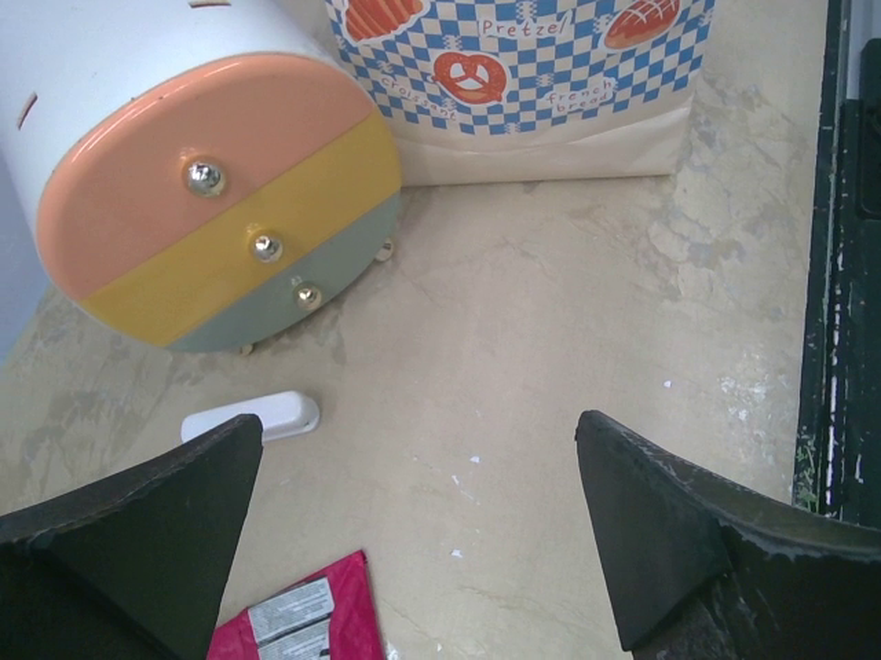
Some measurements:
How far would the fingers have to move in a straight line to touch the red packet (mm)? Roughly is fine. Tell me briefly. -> Approximately 307 millimeters.
